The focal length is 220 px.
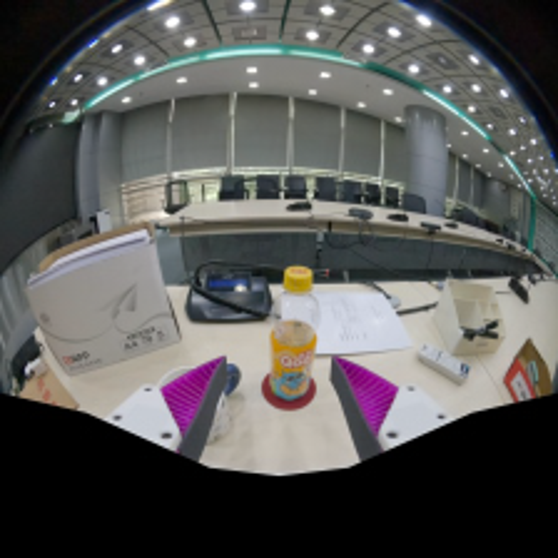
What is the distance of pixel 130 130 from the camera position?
10.153 feet

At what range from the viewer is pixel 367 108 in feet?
12.412

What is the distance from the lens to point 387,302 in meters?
0.538

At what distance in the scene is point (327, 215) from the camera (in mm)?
1607

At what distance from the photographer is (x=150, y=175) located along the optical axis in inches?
151.20

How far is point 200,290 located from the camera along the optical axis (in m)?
0.499

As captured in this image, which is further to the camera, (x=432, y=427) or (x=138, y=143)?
(x=138, y=143)

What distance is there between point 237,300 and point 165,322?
179mm

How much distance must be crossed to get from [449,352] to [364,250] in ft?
5.431

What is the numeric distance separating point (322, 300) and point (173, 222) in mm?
1399

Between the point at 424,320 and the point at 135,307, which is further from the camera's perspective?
the point at 424,320

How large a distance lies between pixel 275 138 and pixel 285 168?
0.779 m

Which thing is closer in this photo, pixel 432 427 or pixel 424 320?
pixel 432 427

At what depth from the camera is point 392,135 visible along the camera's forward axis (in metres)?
4.689

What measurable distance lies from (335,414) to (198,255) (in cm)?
174.8

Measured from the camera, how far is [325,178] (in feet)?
14.874

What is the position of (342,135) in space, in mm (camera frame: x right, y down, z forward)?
(1613, -3638, 4511)

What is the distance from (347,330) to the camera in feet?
1.471

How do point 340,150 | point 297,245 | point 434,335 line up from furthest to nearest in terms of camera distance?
point 340,150, point 297,245, point 434,335

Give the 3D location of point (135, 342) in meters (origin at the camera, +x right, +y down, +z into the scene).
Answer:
(-0.279, 0.125, 0.341)

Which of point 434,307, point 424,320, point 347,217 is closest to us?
point 424,320

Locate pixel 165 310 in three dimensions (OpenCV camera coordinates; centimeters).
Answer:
(-21.2, 5.9, 36.3)

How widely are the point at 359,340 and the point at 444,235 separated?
77.13 inches
